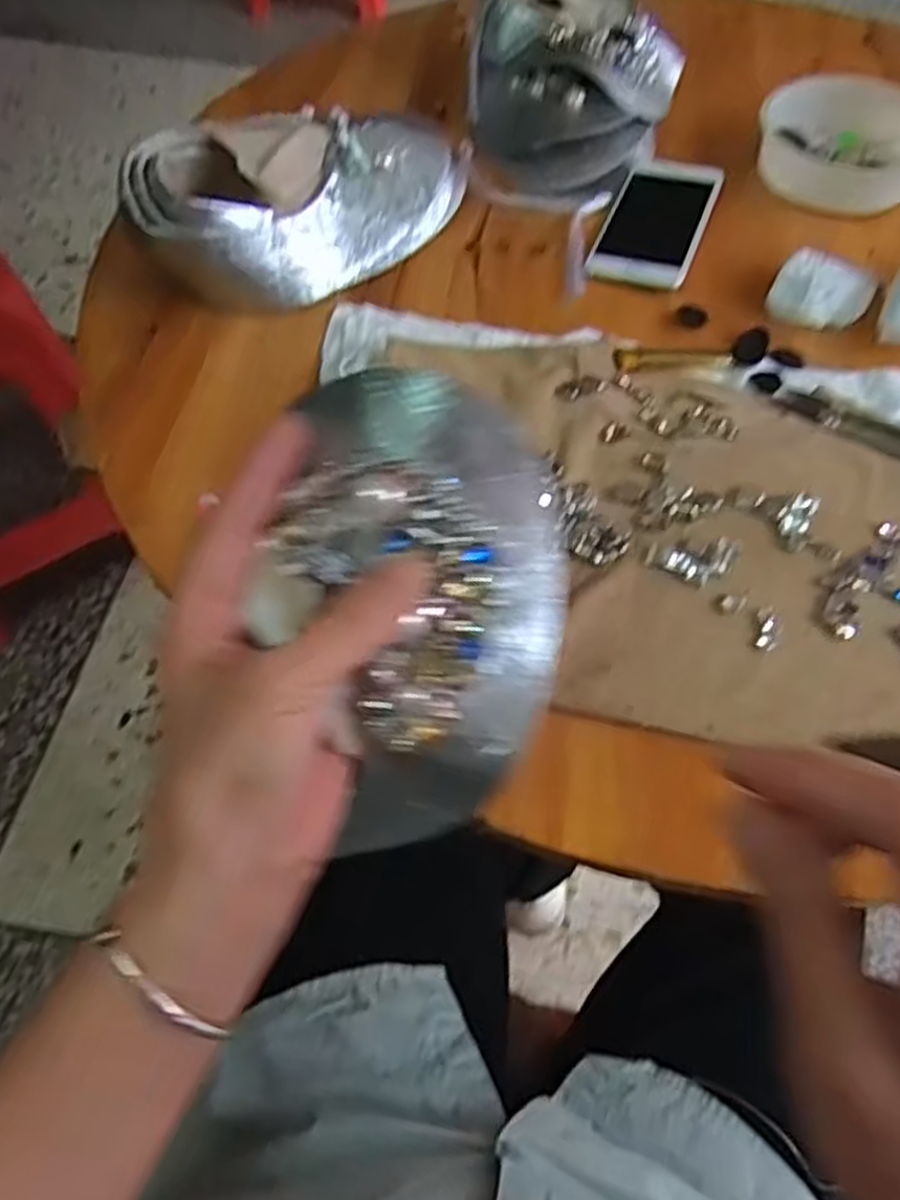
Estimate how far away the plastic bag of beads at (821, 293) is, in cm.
61.7
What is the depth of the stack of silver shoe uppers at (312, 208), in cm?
61.3
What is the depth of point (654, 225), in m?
0.668
